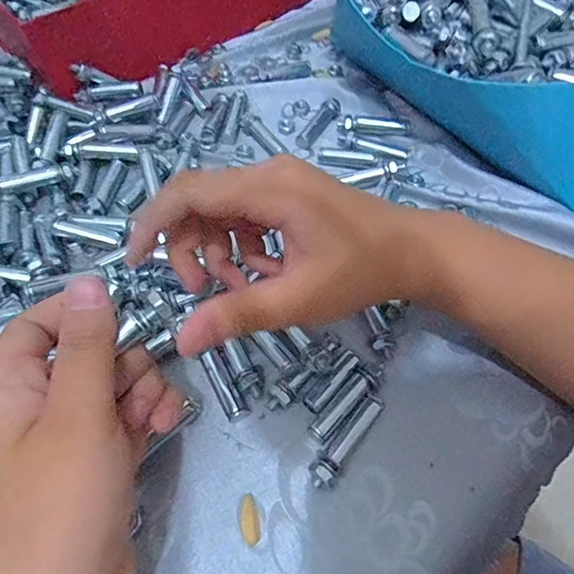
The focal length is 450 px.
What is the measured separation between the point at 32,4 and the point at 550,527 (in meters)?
1.180

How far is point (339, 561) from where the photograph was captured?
0.207 m

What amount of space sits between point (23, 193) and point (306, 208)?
250mm

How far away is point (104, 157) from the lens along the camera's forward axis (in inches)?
13.51

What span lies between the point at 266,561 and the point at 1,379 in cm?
13.9

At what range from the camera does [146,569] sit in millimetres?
208

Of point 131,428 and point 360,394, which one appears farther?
point 360,394

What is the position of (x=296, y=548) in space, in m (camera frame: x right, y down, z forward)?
(0.005, 0.122, 0.210)

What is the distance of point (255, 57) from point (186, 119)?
10.8 cm

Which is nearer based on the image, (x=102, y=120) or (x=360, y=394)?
(x=360, y=394)

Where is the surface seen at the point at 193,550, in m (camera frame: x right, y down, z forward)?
(-0.044, 0.124, 0.211)

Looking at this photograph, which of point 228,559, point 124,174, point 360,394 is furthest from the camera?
point 124,174

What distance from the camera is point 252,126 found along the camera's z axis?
35.8 cm

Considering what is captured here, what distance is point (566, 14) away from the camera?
0.296m

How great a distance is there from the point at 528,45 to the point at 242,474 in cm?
30.2

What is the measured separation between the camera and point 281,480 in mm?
225

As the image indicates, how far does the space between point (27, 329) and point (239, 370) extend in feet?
0.347

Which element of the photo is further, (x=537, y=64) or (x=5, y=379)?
(x=537, y=64)

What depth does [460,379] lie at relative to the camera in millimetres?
251

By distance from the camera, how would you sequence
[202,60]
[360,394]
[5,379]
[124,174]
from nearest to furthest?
[5,379], [360,394], [124,174], [202,60]

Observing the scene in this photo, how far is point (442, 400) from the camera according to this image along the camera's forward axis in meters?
0.245

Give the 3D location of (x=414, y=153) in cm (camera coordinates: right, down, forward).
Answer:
(9.6, -10.0, 34.0)

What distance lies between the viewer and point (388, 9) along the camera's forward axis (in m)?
0.306
